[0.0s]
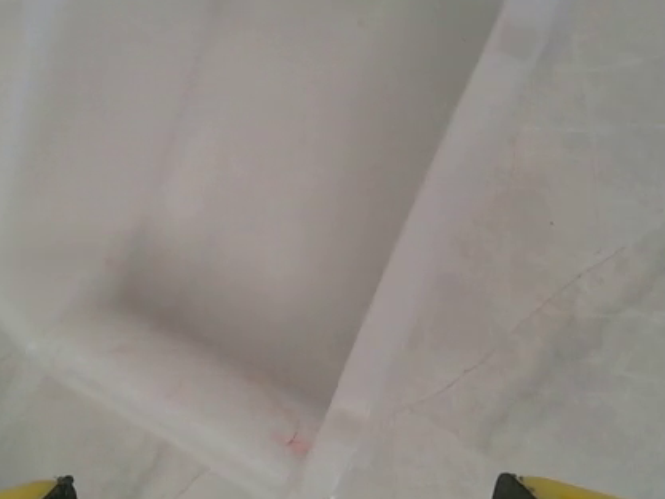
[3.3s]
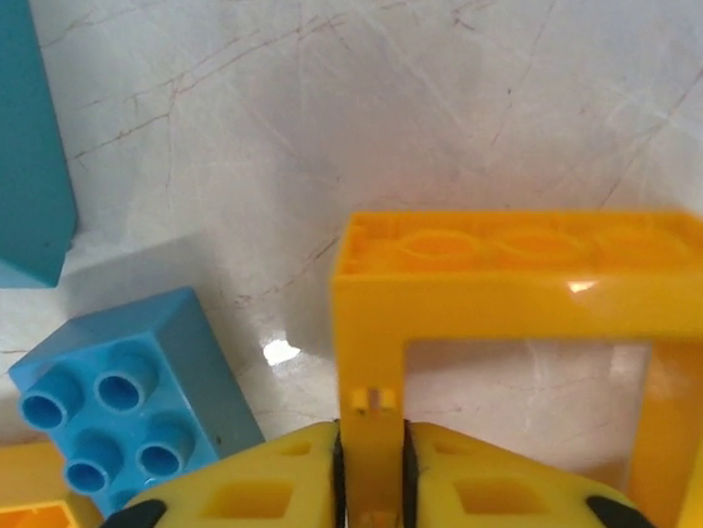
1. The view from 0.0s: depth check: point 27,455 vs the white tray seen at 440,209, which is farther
point 27,455
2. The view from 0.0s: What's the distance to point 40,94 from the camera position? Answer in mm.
244
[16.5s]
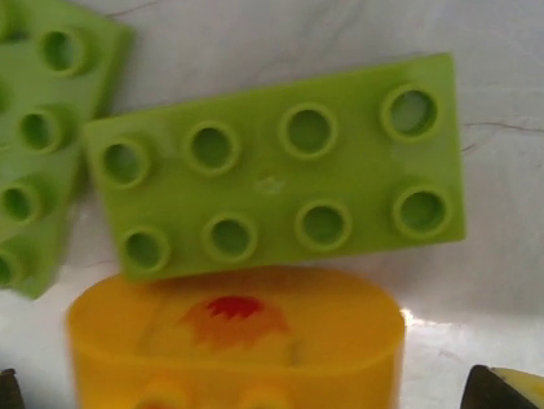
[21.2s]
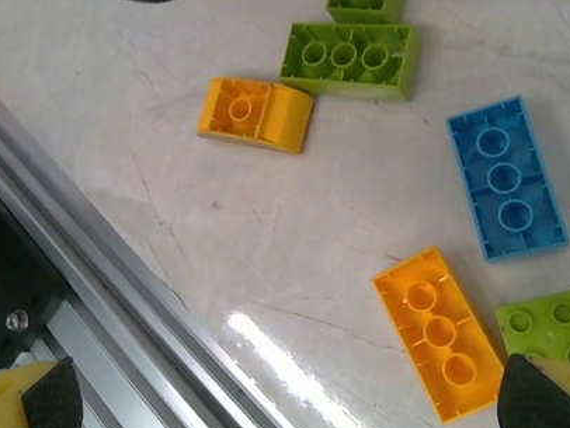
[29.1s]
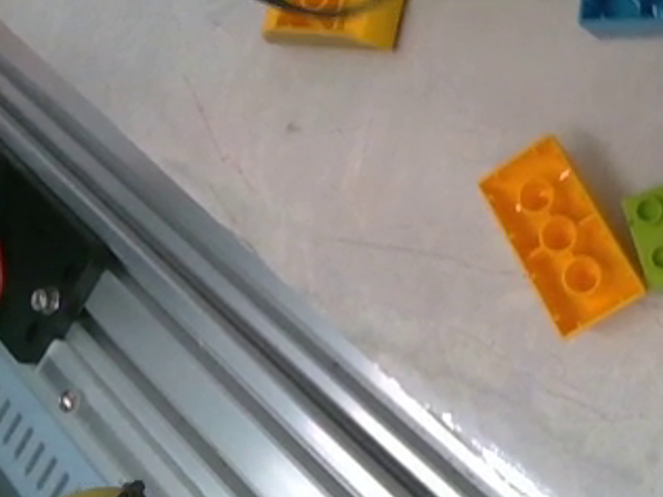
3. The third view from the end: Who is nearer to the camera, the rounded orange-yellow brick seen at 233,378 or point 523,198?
rounded orange-yellow brick seen at 233,378
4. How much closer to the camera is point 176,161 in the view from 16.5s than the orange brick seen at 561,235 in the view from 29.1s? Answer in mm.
182
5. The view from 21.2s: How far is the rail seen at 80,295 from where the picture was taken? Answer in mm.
340
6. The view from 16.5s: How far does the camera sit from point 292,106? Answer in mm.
82
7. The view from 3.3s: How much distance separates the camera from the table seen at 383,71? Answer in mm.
85
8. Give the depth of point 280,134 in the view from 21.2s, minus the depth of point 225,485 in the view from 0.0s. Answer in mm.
38
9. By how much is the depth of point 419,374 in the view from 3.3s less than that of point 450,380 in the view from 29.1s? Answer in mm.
195
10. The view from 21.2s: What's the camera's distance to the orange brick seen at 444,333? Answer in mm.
229
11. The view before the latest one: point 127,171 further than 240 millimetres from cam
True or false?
True.
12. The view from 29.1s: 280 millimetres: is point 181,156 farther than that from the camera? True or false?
True.
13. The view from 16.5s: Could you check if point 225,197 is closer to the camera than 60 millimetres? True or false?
False.
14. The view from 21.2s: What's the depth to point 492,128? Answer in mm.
229
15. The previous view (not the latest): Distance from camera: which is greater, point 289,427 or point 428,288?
point 289,427
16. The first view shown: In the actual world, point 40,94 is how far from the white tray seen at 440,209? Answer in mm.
164
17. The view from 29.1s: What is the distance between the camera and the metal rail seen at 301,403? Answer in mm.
339
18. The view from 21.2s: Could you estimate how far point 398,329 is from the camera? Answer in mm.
233
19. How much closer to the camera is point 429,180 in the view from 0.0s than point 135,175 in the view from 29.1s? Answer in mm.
201
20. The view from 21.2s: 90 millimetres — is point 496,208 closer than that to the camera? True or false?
False.
